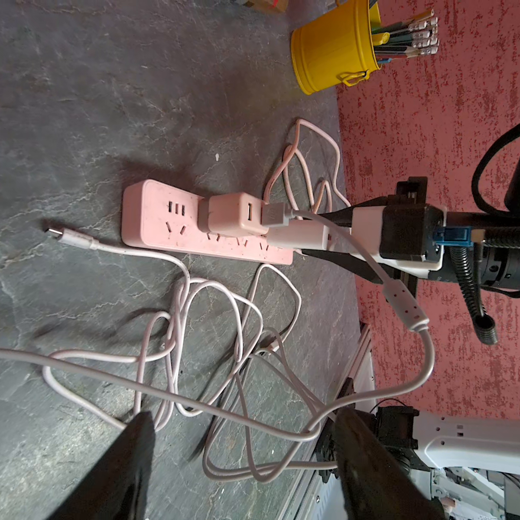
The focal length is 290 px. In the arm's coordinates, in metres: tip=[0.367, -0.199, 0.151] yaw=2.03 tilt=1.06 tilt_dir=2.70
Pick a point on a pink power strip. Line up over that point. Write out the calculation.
Pink power strip: pixel (158, 208)
Spot straight below the gripper: (68, 365)
Offset right in the image ≈ 0.049 m
Offset up in the image ≈ 0.094 m
Image right, in the arm's axes = (cos(yaw), sin(yaw)) = (cos(2.03), sin(2.03)) = (-0.443, 0.896)
Image up, in the arm's axes = (-sin(yaw), cos(yaw)) = (-0.896, -0.443)
Move = offset right × image right + offset up × image up = 0.049 × (-0.443, 0.896) + 0.094 × (-0.896, -0.443) = (-0.106, 0.002) m
Goal = tip + move = (0.367, -0.199) + (-0.106, 0.002) = (0.261, -0.197) m
Length of the move = √((-0.106)² + 0.002²) = 0.106 m
Lined up before moving (within 0.02 m)? 0.106 ≥ 0.02, so no
